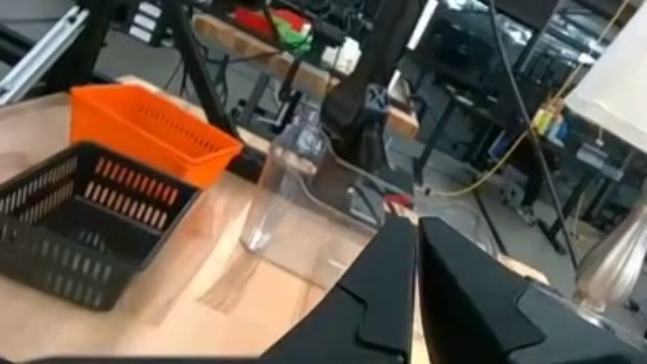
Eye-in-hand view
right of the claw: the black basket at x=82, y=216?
No

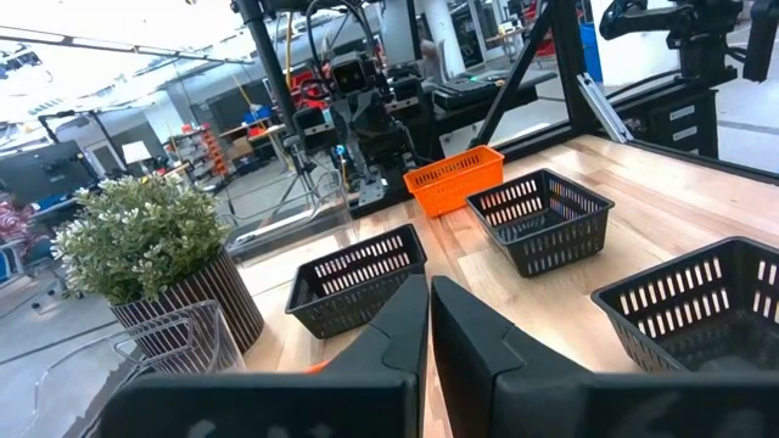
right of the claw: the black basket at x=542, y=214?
Yes

